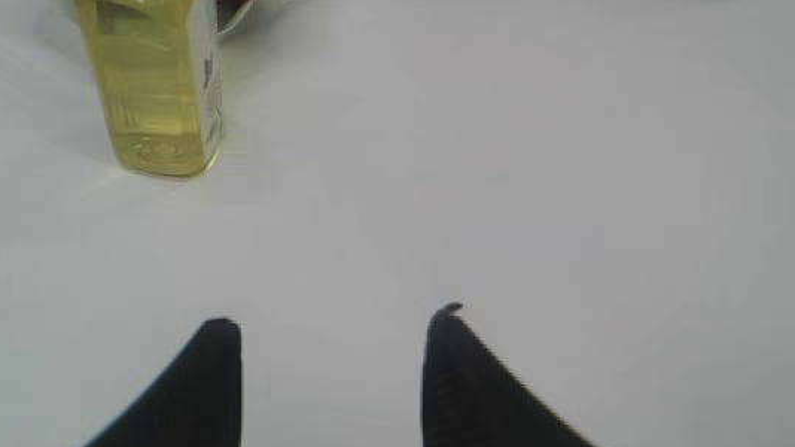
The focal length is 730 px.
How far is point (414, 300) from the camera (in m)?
0.397
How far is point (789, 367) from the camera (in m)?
0.386
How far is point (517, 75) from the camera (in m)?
0.514
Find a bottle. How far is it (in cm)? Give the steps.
Location: (145, 0)
Edge pixels: (79, 13), (214, 5)
Span in pixels = sqrt((214 - 79)**2 + (13 - 5)**2) = 135 px
Real span ~ 6.6 cm
Distance = focal length * real span / span in pixels = 730 * 6.6 / 135 = 35.7 cm
